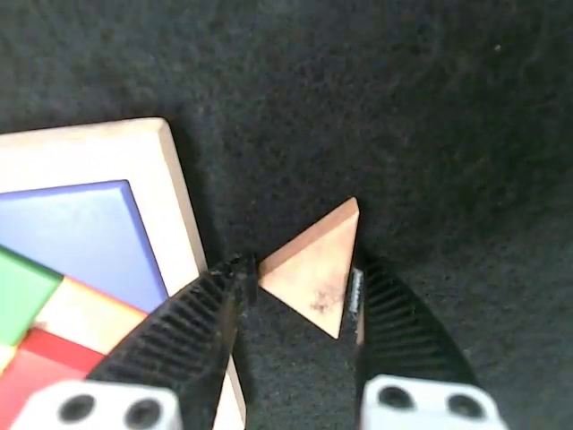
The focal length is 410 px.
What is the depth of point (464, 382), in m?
0.08
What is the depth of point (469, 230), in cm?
11.1
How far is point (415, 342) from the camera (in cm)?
9.0
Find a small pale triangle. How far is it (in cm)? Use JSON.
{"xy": [313, 264], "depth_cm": 11.0}
